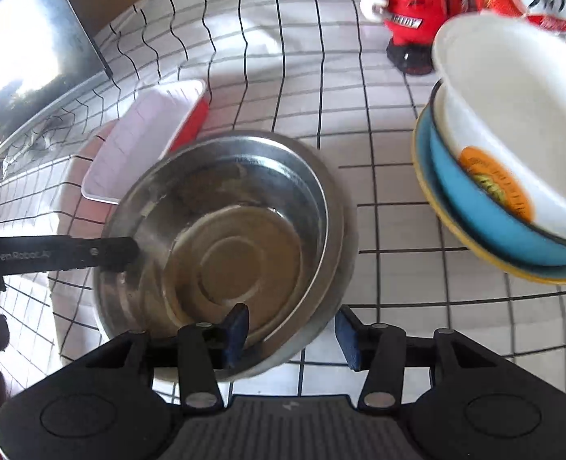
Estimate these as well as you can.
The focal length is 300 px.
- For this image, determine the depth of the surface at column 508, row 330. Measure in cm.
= 15
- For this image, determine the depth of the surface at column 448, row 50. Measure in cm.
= 11
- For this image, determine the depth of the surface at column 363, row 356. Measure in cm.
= 9
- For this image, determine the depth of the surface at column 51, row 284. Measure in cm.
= 27
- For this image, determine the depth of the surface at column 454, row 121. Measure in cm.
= 12
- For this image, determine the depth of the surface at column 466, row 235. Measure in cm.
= 13
